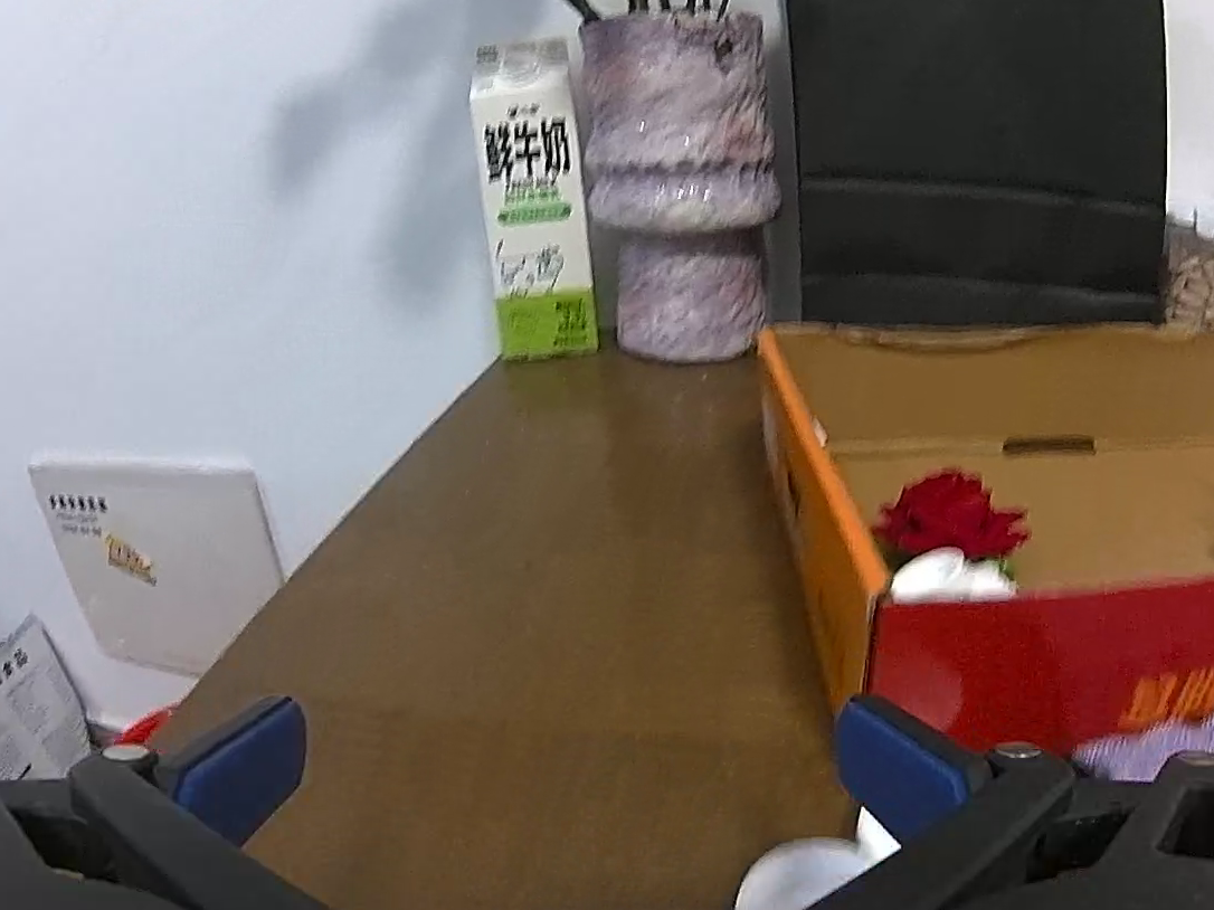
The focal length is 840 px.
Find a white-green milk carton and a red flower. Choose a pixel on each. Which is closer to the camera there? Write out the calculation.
White-green milk carton: pixel (525, 133), depth ≈ 53.9 cm
Red flower: pixel (948, 506), depth ≈ 30.5 cm
Compare the depths: 30.5 < 53.9
Closer: red flower
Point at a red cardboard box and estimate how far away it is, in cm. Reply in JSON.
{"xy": [1122, 441], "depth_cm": 39.4}
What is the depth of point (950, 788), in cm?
9.5
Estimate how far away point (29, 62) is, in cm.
70.7
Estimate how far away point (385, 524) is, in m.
0.41
